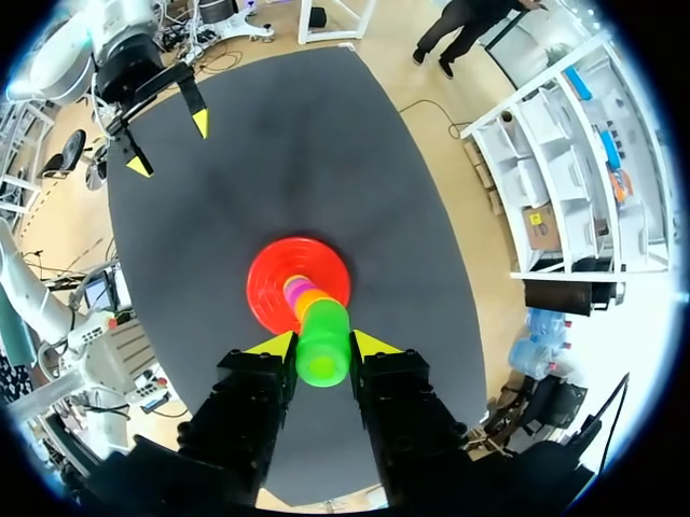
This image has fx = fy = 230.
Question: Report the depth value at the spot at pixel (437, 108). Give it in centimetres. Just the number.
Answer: 129.5

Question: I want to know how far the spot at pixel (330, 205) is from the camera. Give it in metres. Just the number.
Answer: 0.396

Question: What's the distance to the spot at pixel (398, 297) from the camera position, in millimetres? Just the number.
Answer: 407

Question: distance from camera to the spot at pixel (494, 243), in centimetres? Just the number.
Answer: 131.5

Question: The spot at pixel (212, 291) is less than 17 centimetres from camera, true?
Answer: no

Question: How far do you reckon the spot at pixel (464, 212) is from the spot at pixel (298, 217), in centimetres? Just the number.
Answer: 129.4

